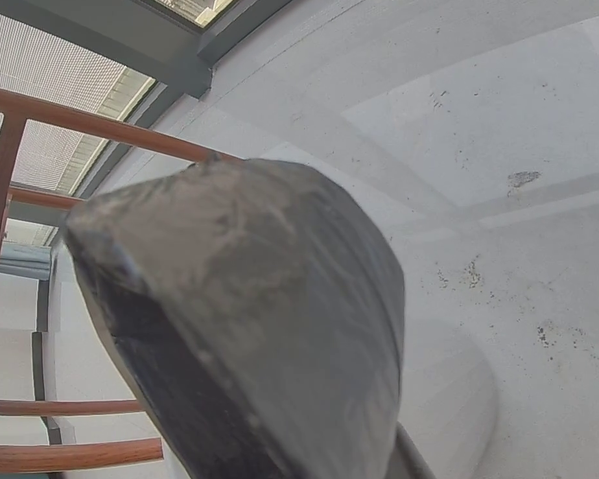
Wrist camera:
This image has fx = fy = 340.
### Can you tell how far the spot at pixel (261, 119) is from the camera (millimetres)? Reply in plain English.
Relative to the camera, the spot at pixel (261, 119) sits at a depth of 635 millimetres.

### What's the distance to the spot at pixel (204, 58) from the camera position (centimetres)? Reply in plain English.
The spot at pixel (204, 58) is at a depth of 80.3 centimetres.

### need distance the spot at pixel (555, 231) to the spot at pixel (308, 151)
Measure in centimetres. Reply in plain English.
As the crow flies, the spot at pixel (555, 231) to the spot at pixel (308, 151) is 37.5 centimetres.

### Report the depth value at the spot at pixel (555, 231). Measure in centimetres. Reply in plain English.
The range from the camera to the spot at pixel (555, 231) is 26.5 centimetres.

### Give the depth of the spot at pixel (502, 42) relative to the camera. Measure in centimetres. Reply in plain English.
The estimated depth of the spot at pixel (502, 42) from the camera is 32.5 centimetres.

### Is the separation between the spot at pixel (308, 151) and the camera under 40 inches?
yes

